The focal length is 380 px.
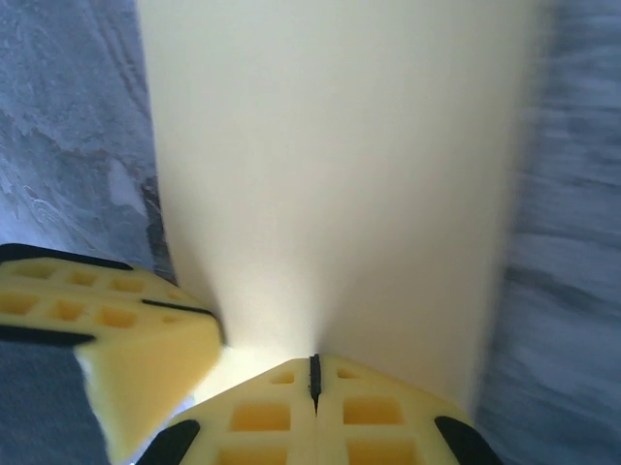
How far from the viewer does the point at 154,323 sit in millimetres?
102

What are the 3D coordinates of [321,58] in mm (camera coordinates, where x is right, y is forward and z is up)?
(2, 67, 31)

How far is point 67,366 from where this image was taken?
84 mm

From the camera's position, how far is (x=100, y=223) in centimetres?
14.8

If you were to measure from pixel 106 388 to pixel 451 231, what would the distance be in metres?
0.08

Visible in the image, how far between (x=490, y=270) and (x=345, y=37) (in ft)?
0.15

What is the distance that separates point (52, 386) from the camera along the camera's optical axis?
0.276 feet

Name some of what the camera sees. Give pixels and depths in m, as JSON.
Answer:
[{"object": "sheet", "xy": [330, 165], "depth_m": 0.074}]

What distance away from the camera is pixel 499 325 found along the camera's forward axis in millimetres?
64

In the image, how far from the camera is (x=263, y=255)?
94 mm

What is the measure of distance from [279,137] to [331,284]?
34 mm

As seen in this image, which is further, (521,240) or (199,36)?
(199,36)

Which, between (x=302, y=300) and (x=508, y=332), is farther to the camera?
(x=302, y=300)

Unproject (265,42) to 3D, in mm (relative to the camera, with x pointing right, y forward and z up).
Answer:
(-9, 73, 37)

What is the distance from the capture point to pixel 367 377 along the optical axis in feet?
0.25

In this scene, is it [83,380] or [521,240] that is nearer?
[521,240]

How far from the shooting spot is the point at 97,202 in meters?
0.14

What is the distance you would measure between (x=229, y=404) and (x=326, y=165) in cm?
4.9
